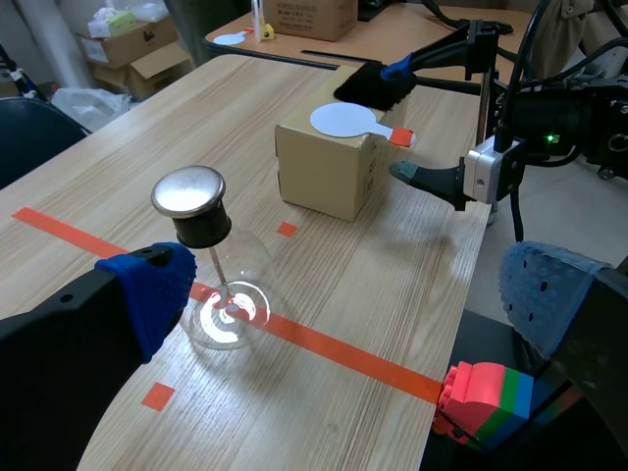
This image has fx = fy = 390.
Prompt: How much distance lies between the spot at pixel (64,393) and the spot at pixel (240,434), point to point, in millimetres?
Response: 259 mm

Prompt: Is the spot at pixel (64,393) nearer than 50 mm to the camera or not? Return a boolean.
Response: false

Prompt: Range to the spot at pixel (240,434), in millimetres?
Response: 296 mm

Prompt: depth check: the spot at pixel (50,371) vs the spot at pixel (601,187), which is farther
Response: the spot at pixel (601,187)

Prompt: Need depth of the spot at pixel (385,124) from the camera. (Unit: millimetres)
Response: 436 mm

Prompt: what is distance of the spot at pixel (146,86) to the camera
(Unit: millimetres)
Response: 2065 mm

